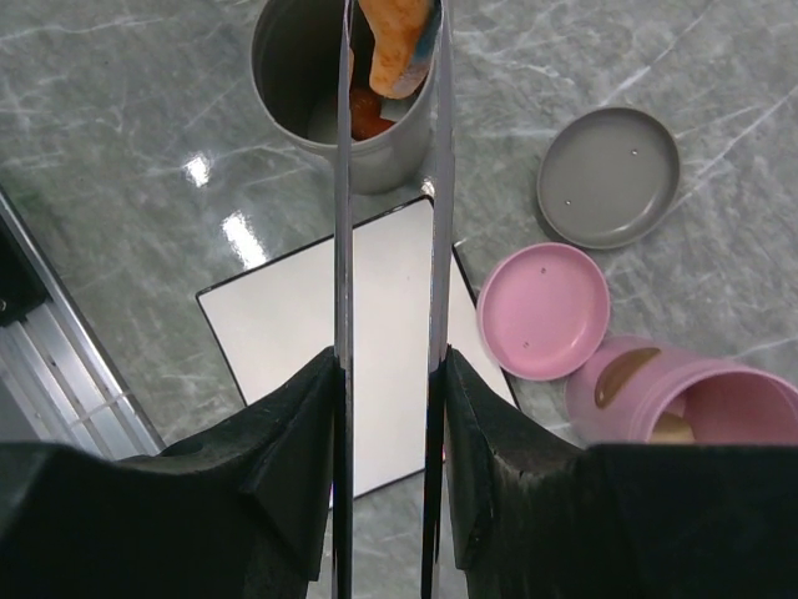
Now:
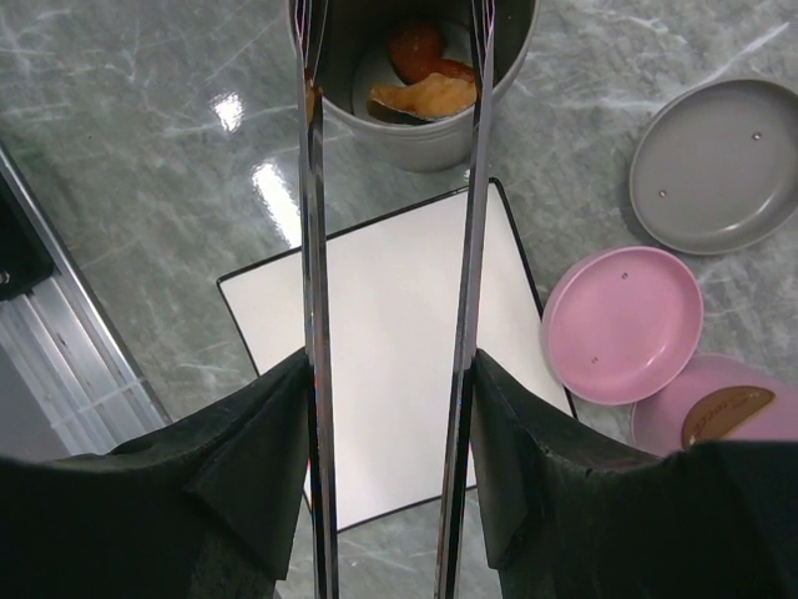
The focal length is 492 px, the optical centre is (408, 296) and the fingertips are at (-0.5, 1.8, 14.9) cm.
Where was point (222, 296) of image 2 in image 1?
[201, 309]
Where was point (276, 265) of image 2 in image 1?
[248, 278]
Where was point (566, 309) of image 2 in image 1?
[496, 301]
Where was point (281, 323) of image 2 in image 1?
[253, 331]
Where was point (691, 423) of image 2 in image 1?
[611, 393]
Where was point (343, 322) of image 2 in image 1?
[311, 325]
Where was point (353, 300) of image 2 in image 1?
[316, 305]
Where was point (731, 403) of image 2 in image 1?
[645, 374]
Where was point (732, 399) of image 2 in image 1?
[646, 371]
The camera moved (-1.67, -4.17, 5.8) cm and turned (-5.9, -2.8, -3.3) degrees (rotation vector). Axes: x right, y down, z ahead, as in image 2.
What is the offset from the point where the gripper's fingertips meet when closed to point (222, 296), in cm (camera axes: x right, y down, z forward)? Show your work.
In image 1: (201, 309)
Lens distortion: small
With the camera's turn undone = (201, 309) rotated by (5.9, 2.8, 3.3) degrees = (229, 247)
Shift in y = 247 - 296 = -49 px
Pixels from centre = 247 - 296 = -49 px
Depth = (focal length × move down - pixels from centre × move ahead) / shift = (492 × (-4.17) - (-49) × 5.8) / (-49) = (-2051.64 - (-284.2)) / (-49) = -1767.44 / (-49) = 36.1 cm
Right of the camera = (x - centre x) × depth / focal length = (222 - 408) × 36.1 / 492 = -13.6 cm
Down from the camera = (y - centre y) × depth / focal length = (296 - 296) × 36.1 / 492 = 0.0 cm
Offset = (right, down, depth) - fingertips = (-13.6, 0.0, 36.1) - (-0.5, 1.8, 14.9) = (-13.1, -1.8, 21.2) cm
If I closed now, would that point be between the fingertips? no
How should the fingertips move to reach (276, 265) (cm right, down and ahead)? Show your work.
In image 1: (248, 278)
Lens distortion: small
With the camera's turn undone = (248, 278) rotated by (5.9, 2.8, 3.3) degrees = (275, 219)
Shift in y = 219 - 265 = -46 px
Pixels from centre = 219 - 296 = -77 px
Depth = (focal length × move down - pixels from centre × move ahead) / shift = (492 × (-4.17) - (-77) × 5.8) / (-46) = (-2051.64 - (-446.6)) / (-46) = -1605.04 / (-46) = 34.9 cm
Right of the camera = (x - centre x) × depth / focal length = (276 - 408) × 34.9 / 492 = -9.4 cm
Down from the camera = (y - centre y) × depth / focal length = (265 - 296) × 34.9 / 492 = -2.2 cm
Offset = (right, down, depth) - fingertips = (-9.4, -2.2, 34.9) - (-0.5, 1.8, 14.9) = (-8.9, -4.0, 20.0) cm
If I closed now, would that point be between the fingertips? no
